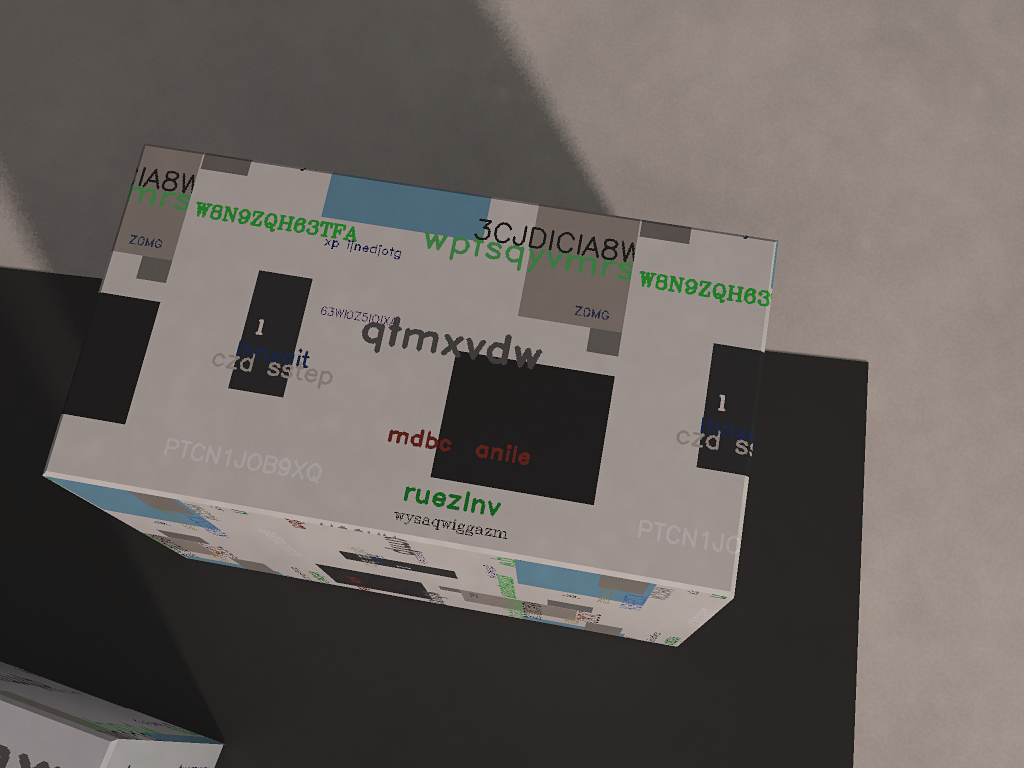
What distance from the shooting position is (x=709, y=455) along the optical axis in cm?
20.4

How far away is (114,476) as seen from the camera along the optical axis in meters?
0.206

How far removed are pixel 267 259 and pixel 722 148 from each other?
15.2 cm

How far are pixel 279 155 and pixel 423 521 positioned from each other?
157 millimetres

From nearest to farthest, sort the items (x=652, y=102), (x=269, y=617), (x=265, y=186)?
(x=265, y=186) < (x=269, y=617) < (x=652, y=102)

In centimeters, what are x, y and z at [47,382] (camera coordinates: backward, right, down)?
(-30.6, -11.9, 0.0)

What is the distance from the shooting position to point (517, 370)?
0.688 ft

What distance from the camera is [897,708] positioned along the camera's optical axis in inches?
10.91

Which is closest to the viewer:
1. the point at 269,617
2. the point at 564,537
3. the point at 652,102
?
the point at 564,537

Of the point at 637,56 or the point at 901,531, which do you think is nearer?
the point at 901,531

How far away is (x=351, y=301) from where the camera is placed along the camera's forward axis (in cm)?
21.4

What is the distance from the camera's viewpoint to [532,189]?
0.320m

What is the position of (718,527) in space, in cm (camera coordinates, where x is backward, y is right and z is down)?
(-20.0, 3.5, 2.4)

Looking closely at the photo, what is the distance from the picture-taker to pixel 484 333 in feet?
0.695

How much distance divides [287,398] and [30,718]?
7.1 centimetres

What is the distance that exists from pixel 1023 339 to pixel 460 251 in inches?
6.50

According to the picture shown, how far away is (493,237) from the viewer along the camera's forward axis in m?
0.217

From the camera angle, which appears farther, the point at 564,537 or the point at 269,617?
the point at 269,617

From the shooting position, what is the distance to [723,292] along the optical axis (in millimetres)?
213

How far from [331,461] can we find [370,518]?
12 mm

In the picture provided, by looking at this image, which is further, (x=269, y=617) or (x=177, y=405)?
(x=269, y=617)

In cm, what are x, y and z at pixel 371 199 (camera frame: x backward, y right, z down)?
(-22.0, -2.6, -3.4)

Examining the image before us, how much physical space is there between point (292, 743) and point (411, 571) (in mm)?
68
